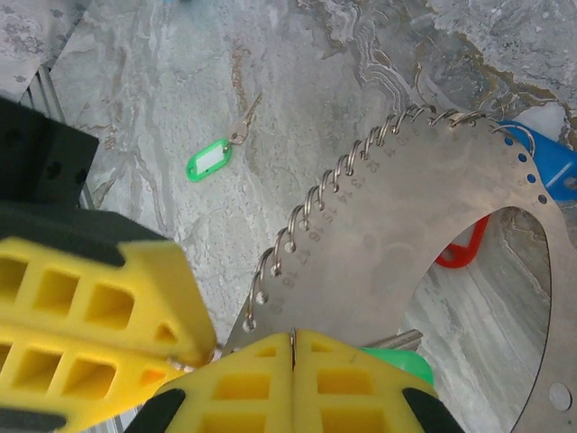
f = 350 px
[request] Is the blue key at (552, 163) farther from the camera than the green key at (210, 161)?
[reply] Nope.
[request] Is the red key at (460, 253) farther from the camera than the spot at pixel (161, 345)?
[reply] Yep.
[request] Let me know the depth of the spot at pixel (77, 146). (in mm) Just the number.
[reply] 129
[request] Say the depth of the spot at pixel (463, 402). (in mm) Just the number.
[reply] 155
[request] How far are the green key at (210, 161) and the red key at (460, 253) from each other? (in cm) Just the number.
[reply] 18.9
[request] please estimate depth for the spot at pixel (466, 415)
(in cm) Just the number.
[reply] 15.3
